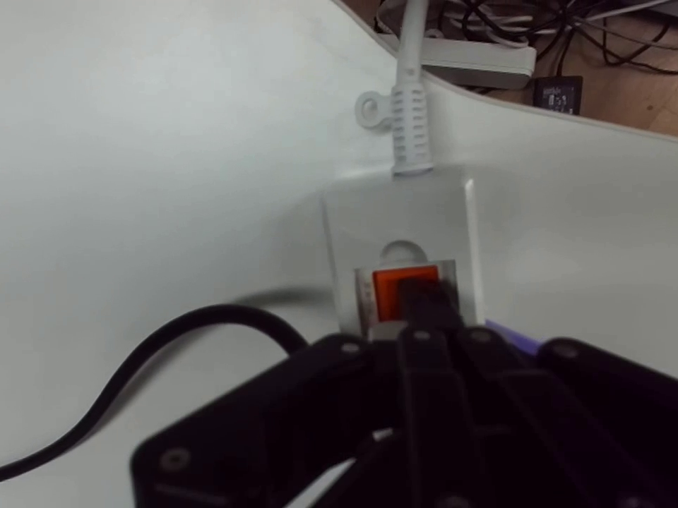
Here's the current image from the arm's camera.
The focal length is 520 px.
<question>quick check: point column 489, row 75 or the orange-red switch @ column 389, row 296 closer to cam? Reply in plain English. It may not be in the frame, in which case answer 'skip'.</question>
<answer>The orange-red switch @ column 389, row 296, by the look of it.</answer>
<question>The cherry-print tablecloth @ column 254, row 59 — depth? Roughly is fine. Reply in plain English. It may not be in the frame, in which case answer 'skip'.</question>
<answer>skip</answer>
